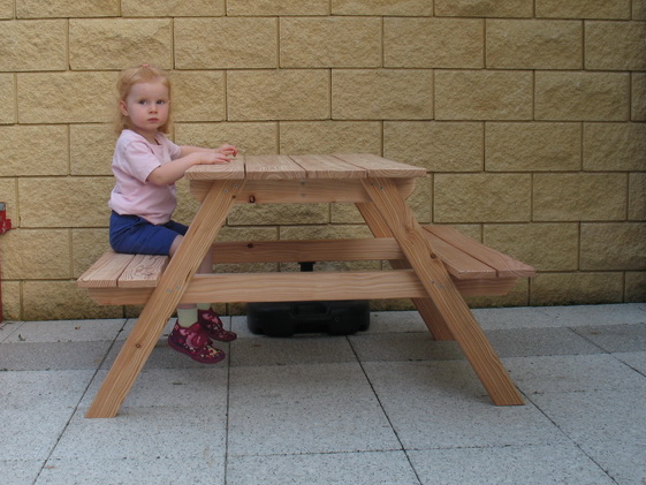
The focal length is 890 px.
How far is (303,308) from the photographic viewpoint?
4.27 m

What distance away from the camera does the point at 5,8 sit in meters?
4.42

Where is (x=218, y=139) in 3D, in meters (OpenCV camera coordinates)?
(-0.54, -0.53, 4.57)

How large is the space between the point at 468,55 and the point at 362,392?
6.73 feet

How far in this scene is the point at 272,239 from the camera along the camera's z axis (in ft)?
15.5

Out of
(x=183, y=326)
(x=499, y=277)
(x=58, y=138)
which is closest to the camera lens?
(x=499, y=277)

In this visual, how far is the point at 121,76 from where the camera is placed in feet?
12.1

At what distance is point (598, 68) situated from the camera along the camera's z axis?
479 cm

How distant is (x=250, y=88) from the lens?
4.55m

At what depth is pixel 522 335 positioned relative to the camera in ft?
14.2

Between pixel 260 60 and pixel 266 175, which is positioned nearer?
pixel 266 175

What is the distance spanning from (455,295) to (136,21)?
89.6 inches

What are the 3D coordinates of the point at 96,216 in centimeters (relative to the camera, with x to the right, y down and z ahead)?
(-117, -14, 457)

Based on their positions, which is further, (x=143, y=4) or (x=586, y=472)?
(x=143, y=4)

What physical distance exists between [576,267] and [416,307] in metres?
0.96

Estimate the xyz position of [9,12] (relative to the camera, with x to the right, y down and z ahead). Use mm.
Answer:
(-1571, -1155, 4418)

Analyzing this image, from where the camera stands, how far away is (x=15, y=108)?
14.7 feet

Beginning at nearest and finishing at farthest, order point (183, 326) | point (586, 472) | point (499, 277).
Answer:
1. point (586, 472)
2. point (499, 277)
3. point (183, 326)

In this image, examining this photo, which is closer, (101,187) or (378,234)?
(378,234)

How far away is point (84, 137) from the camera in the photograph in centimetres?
451

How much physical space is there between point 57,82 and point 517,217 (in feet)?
8.21

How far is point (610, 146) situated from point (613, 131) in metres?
0.08

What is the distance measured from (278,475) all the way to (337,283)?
0.81 metres
